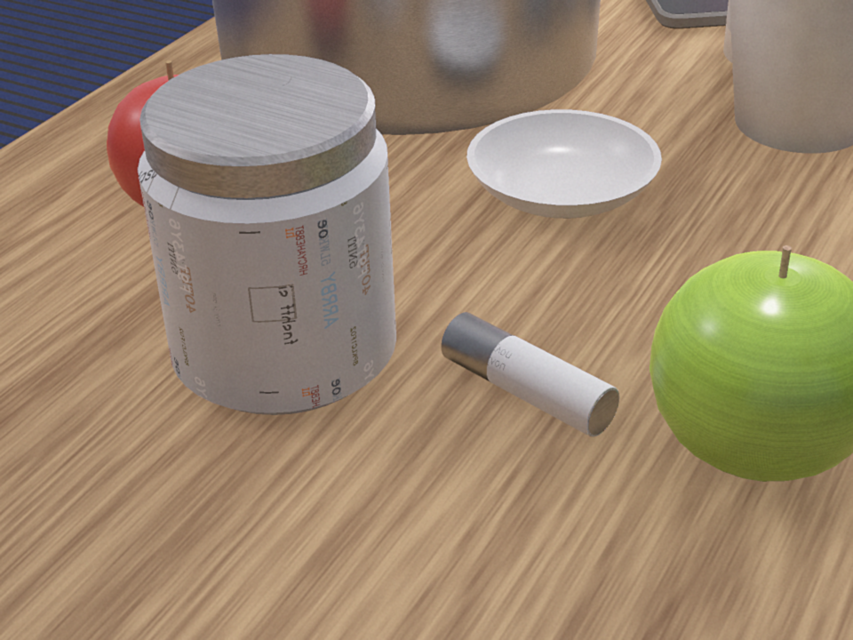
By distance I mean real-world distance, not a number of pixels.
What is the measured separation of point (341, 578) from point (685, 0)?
434 millimetres

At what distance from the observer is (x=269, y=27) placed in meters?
0.614

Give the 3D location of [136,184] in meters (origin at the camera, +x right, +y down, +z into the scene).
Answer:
(-0.117, -0.055, 0.543)

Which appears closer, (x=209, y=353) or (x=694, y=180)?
(x=209, y=353)

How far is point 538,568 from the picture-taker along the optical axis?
403 mm

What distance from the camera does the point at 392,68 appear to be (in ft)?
1.978

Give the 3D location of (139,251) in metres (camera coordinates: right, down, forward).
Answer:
(-0.117, -0.028, 0.550)

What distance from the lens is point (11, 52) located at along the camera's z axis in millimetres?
2239

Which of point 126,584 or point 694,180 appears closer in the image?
point 126,584

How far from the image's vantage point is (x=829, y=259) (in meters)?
0.532

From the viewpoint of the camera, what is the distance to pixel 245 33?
0.629m

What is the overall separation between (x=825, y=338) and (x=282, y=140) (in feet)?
0.563

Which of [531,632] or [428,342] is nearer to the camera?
[531,632]

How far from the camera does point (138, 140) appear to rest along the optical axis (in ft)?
1.755

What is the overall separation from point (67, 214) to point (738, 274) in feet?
0.982

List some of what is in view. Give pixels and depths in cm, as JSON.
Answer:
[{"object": "bowl", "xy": [563, 162], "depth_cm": 59.1}]

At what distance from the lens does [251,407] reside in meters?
0.455

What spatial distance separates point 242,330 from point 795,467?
177mm
